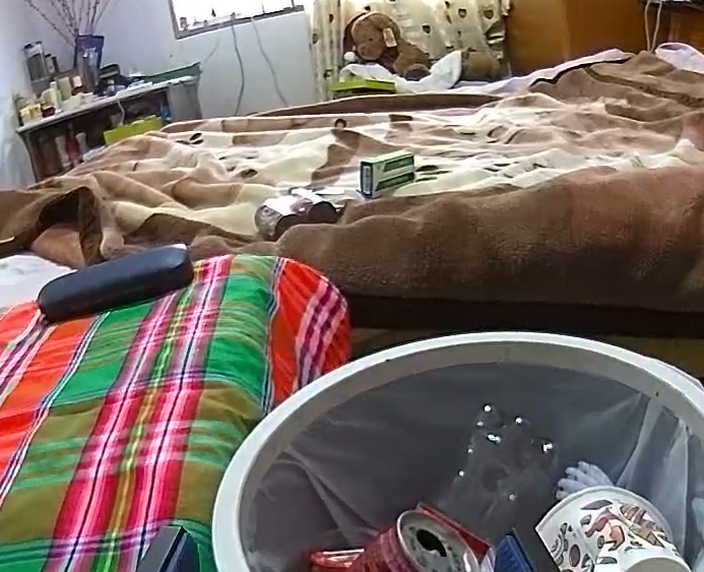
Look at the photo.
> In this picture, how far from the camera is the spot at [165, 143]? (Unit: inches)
Approximately 62.2 in.
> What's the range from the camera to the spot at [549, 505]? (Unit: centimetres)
Approximately 30.6 cm.
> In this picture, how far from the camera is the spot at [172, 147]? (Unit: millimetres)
Approximately 1511 mm.
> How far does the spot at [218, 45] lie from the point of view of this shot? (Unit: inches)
Approximately 106.4 in.
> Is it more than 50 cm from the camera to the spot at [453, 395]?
No.
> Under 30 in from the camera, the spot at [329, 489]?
Yes.
